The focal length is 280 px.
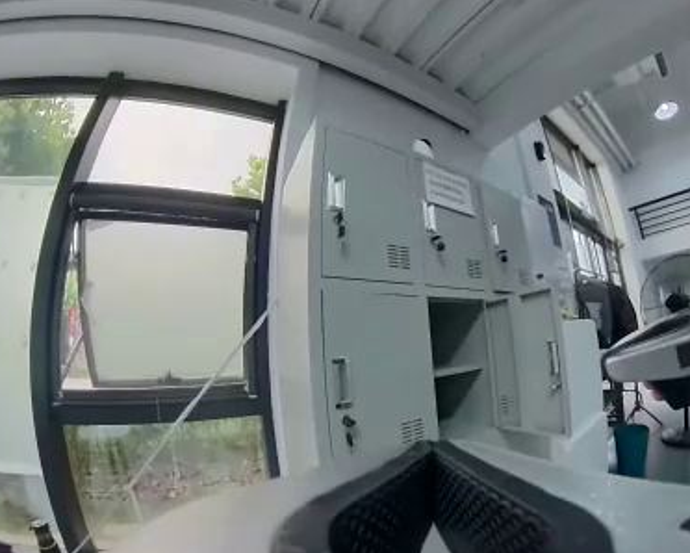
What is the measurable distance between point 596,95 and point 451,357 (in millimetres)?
6095

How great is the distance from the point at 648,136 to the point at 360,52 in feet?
23.610

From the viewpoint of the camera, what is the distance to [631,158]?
416.1 centimetres

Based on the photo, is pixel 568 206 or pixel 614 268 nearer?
pixel 568 206

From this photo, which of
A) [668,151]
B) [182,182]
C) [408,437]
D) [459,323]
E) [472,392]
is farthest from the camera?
[668,151]

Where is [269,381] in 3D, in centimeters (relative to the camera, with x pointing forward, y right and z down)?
(116.7, -33.1, 43.2)

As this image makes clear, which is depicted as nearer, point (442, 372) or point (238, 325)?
point (442, 372)

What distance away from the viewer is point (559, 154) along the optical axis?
3.505 meters

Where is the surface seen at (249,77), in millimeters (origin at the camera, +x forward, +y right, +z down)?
(1378, -550, -1040)

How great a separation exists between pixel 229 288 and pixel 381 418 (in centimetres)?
100.0

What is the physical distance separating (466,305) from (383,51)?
1578 millimetres

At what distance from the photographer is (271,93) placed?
1497 millimetres

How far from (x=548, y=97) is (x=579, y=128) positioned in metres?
4.211

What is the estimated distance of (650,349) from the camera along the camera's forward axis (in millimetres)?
125

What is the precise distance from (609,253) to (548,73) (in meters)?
4.290

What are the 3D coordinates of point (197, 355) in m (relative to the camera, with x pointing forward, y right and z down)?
(1.214, -0.663, 0.328)

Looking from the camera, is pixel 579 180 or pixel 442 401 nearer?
pixel 442 401

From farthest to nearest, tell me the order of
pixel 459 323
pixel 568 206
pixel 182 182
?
1. pixel 568 206
2. pixel 182 182
3. pixel 459 323

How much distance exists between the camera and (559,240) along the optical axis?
6.842 feet

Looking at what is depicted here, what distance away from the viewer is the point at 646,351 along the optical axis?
128 mm

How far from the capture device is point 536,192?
6.861ft

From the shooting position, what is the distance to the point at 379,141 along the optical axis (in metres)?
0.810

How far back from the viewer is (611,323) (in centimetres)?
171.0
